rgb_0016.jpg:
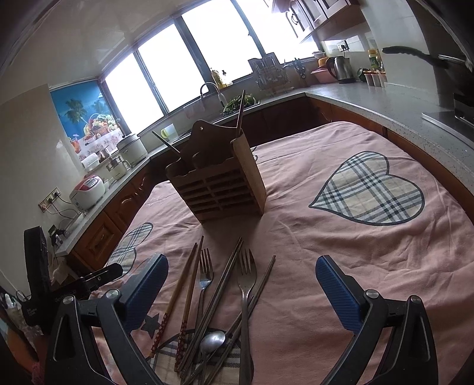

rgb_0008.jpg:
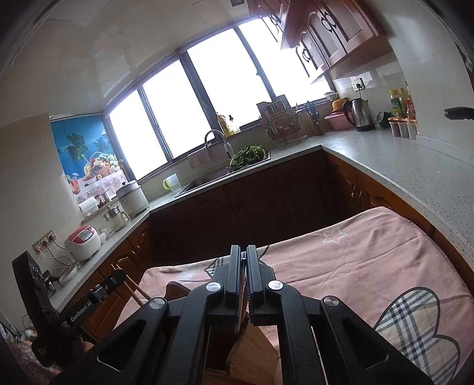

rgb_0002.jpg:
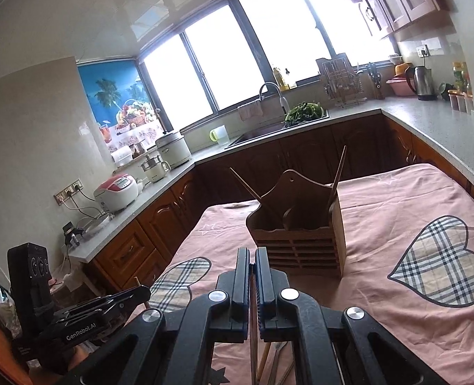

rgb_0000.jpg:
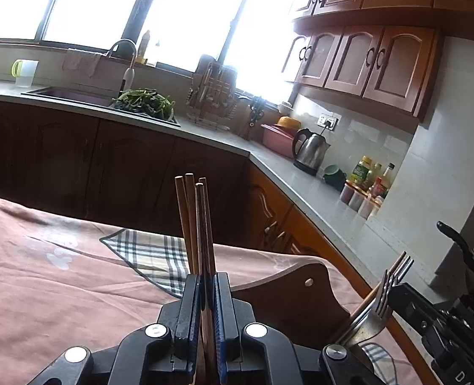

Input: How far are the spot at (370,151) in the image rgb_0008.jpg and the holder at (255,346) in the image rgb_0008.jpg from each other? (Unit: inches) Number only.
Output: 30.4
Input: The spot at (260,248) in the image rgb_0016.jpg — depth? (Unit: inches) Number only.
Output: 10.2
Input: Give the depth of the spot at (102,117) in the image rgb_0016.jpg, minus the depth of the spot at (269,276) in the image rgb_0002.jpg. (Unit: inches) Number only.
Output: 60.8
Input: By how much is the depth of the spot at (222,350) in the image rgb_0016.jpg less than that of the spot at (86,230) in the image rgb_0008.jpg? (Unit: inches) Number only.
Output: 31.7
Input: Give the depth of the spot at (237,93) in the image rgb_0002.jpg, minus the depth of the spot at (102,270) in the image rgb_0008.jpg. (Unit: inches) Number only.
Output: 47.8
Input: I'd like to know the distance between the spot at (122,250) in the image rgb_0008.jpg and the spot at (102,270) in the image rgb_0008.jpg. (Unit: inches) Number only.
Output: 9.5
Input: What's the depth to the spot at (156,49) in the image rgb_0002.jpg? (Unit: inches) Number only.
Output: 79.2
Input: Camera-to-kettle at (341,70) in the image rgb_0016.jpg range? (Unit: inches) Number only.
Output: 36.0
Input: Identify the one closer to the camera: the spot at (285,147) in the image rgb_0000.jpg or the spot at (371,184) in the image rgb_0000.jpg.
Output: spot at (371,184) in the image rgb_0000.jpg
